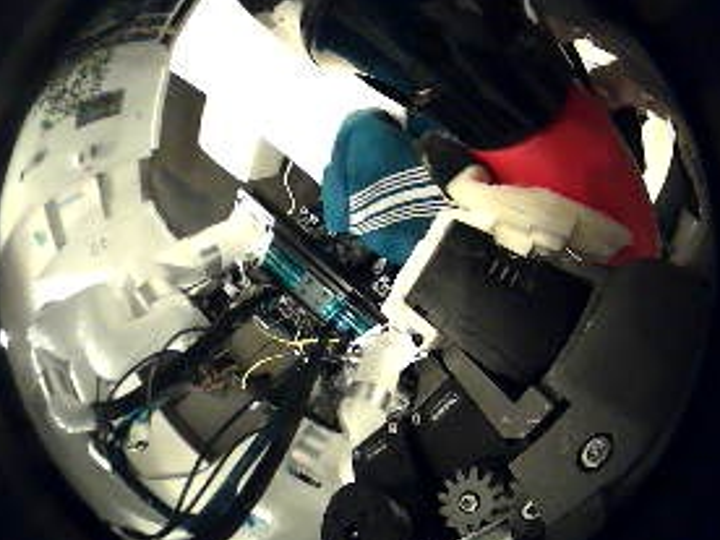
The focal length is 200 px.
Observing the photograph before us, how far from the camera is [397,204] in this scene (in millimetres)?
272

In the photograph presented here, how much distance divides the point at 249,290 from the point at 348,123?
53.7 cm

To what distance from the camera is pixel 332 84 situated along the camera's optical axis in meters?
0.284

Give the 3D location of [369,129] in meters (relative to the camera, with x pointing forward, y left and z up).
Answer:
(0.203, -0.012, 0.168)

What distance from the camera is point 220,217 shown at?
1635 mm

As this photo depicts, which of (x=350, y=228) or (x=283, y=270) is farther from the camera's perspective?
(x=283, y=270)

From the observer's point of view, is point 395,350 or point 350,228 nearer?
point 350,228

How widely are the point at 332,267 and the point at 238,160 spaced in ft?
2.949

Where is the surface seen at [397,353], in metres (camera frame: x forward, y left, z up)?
(0.429, -0.086, -0.190)

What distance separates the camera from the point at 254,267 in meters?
0.509

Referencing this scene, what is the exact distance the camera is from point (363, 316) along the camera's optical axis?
45.5 centimetres

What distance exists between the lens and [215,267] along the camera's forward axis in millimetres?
350

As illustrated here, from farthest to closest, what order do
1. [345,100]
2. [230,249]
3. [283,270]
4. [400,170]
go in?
[283,270] > [230,249] > [345,100] > [400,170]

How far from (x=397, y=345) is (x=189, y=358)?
1.352ft

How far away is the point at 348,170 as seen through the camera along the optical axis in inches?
10.03

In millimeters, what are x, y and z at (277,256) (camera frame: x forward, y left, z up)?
(464, 202, 31)

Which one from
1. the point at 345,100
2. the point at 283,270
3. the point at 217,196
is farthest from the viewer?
the point at 217,196

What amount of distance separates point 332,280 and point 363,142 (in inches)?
11.40

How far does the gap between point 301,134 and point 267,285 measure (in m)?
0.410

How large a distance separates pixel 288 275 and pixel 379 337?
0.271 m

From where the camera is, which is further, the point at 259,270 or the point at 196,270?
the point at 259,270

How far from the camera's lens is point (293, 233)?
420 millimetres

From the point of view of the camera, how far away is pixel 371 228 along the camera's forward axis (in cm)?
31.4
